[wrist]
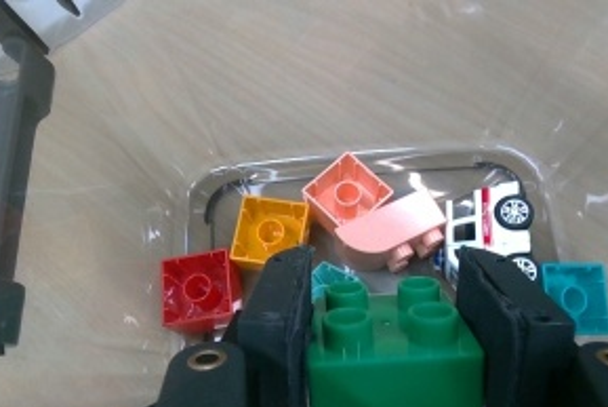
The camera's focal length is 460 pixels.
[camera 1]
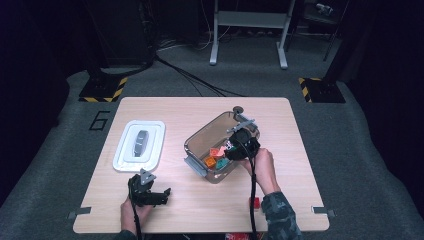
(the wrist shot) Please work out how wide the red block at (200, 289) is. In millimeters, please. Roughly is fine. 35
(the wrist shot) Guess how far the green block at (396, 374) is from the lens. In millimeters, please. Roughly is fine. 83
